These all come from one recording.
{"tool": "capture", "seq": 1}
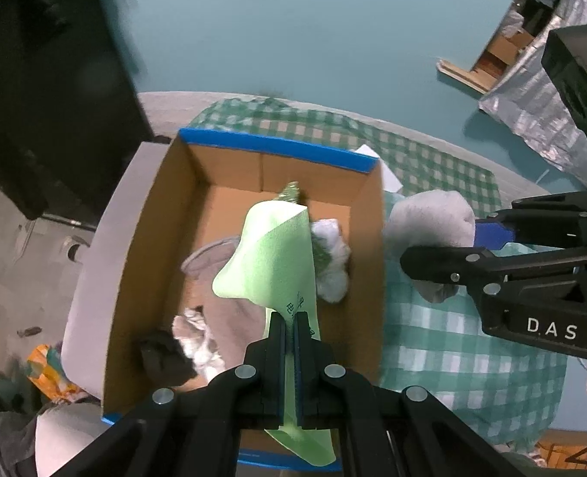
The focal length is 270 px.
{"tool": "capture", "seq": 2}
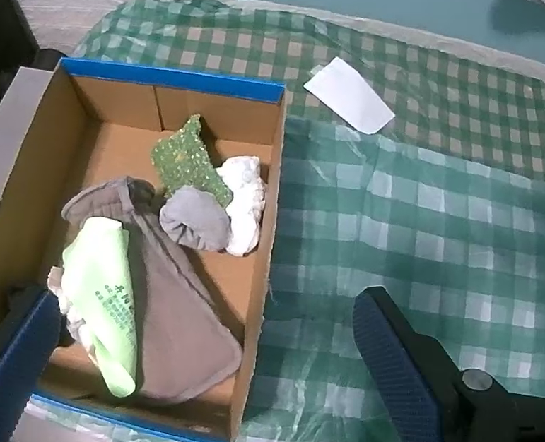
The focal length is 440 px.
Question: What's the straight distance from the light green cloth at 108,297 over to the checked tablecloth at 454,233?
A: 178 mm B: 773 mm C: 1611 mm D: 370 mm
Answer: D: 370 mm

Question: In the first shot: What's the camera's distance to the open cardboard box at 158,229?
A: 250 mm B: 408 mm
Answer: A: 250 mm

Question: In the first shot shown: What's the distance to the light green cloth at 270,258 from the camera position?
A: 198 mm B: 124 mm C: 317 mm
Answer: B: 124 mm

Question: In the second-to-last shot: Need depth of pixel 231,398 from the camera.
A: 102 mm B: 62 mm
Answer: B: 62 mm

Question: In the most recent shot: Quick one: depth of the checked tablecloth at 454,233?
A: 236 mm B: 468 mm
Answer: B: 468 mm

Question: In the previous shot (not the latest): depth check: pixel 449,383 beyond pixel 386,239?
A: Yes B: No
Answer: A: Yes

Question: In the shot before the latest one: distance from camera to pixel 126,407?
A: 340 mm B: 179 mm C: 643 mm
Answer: B: 179 mm

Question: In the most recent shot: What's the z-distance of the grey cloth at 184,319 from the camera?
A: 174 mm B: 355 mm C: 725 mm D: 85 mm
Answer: B: 355 mm

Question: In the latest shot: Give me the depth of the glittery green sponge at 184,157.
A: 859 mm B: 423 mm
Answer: B: 423 mm

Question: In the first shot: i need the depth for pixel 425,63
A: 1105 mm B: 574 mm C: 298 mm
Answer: B: 574 mm

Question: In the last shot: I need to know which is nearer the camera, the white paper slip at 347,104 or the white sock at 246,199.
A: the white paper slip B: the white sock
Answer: B: the white sock

